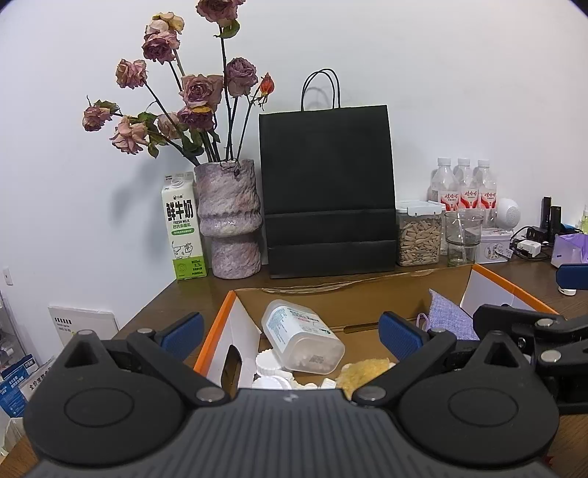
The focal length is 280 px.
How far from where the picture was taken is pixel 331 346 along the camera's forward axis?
0.264 m

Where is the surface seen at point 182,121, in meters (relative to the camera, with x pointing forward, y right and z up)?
(0.415, -0.190, 0.216)

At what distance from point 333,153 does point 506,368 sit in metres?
0.499

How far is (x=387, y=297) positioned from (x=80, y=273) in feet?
3.152

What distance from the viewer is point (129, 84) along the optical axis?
40.7 cm

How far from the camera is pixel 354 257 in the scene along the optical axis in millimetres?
543

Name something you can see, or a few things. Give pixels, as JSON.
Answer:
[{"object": "clear plastic jar", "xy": [303, 338]}]

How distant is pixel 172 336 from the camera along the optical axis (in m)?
0.109

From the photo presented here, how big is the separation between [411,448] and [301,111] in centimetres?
55.1

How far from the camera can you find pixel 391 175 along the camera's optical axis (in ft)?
1.632

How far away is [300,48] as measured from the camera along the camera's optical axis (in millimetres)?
545

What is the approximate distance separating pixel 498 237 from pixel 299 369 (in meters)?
0.536

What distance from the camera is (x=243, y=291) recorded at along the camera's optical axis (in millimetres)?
334

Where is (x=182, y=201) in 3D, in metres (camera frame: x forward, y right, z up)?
(0.563, -0.240, 0.097)

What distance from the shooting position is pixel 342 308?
344 millimetres

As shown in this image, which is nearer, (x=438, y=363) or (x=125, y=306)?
(x=438, y=363)

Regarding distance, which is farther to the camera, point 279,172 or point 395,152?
point 395,152

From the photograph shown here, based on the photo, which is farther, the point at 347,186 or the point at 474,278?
the point at 347,186
